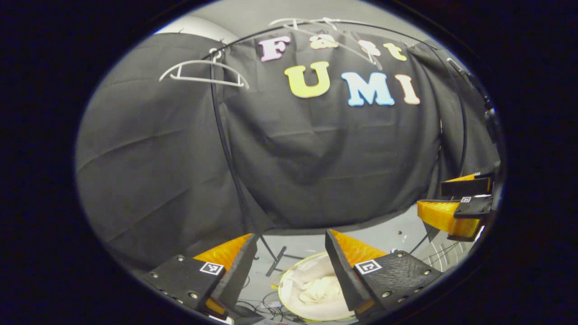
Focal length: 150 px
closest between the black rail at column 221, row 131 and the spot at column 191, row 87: The black rail at column 221, row 131
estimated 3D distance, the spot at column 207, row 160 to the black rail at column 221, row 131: 404 mm
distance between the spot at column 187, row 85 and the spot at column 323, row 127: 925 mm
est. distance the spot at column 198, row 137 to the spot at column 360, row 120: 986 mm
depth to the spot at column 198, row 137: 737 mm
